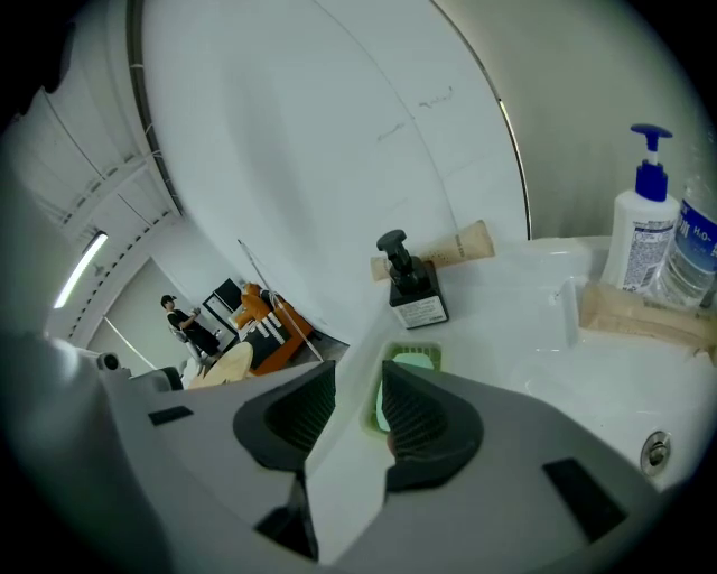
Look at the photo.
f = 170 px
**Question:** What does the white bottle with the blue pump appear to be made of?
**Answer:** It appears to be plastic.

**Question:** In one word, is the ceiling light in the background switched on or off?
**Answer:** On

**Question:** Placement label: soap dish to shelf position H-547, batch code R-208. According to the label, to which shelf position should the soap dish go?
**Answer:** Shelf position H-547

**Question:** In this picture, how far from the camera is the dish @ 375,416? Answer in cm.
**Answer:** 17.2 cm

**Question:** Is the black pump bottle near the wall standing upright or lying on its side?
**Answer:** The black pump bottle is standing upright.

